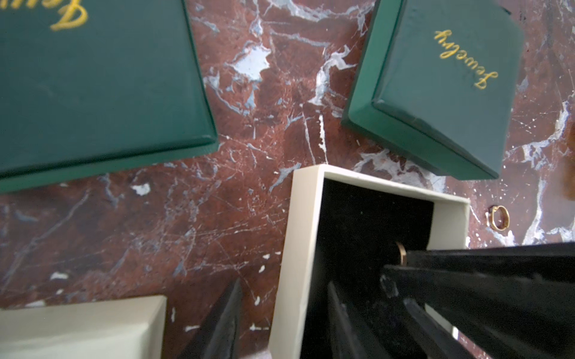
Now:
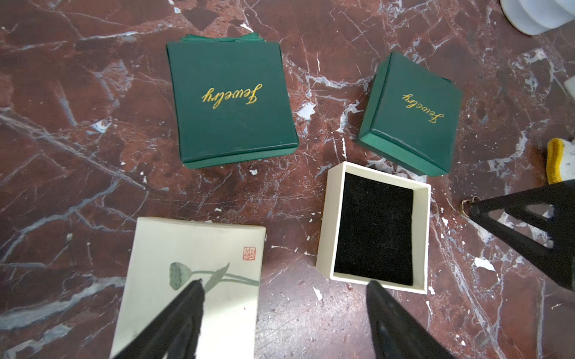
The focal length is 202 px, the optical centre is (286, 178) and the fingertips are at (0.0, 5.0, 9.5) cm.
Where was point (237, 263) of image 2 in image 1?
out of view
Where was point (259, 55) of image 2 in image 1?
out of view
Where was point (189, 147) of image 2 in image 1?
out of view
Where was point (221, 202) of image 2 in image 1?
[66, 259]
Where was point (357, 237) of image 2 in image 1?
[341, 293]
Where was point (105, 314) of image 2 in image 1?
out of view
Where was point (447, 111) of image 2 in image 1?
[503, 66]
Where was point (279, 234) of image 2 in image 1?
[200, 303]
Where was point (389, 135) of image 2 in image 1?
[408, 112]
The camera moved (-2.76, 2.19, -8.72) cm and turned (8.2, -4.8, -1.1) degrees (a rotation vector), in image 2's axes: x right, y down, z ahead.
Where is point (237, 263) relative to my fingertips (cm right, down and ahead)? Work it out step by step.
In image 1: out of view, so can't triangulate
Depth by eye ≈ 14.5 cm
Right of the camera ≈ -3.5 cm
Down from the camera ≈ 5.7 cm
From the fingertips = (right, down, depth) − fingertips = (-3.5, 5.7, 14.5) − (0.0, 5.0, 9.5) = (-3.5, 0.7, 5.0) cm
Between the fingers? no
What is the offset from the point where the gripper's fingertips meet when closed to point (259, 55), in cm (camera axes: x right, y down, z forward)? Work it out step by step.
In image 1: out of view, so can't triangulate
Depth by eye ≈ 15.9 cm
Right of the camera ≈ -2.1 cm
Down from the camera ≈ -9.1 cm
From the fingertips = (right, down, depth) − fingertips = (-2.1, -9.1, 15.9) − (0.0, 5.0, 9.5) = (-2.1, -14.1, 6.4) cm
Between the fingers? no
